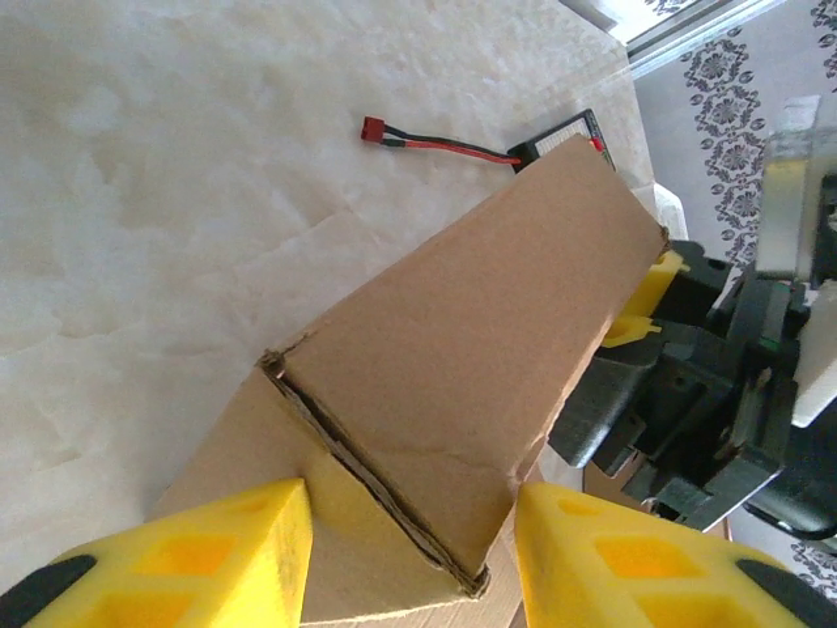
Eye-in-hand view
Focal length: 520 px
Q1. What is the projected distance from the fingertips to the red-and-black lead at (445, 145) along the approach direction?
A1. about 28.9 cm

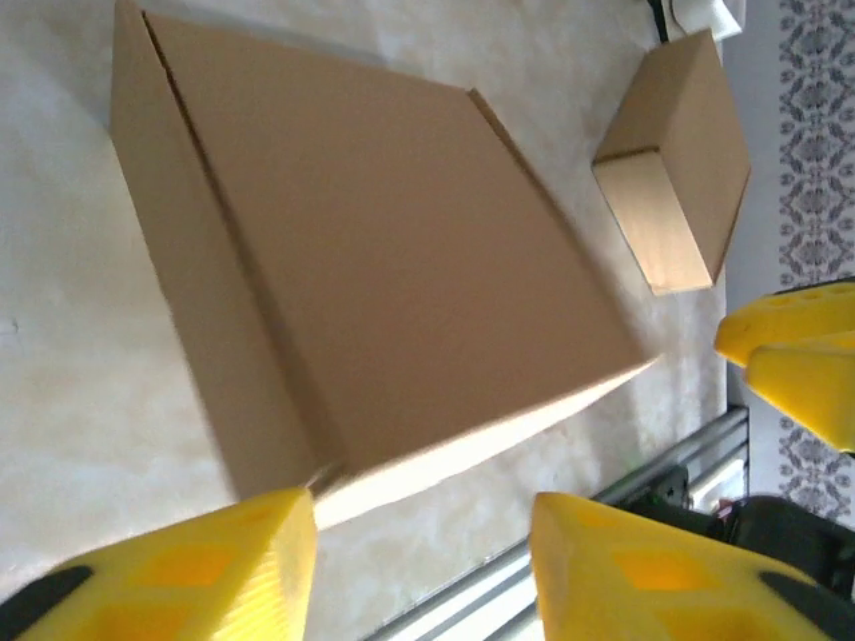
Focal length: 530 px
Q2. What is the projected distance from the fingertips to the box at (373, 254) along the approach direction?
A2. about 6.9 cm

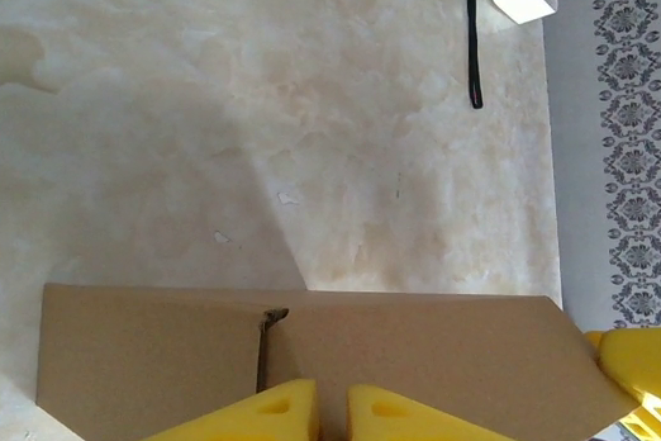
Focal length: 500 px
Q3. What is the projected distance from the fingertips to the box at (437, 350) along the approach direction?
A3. about 3.7 cm

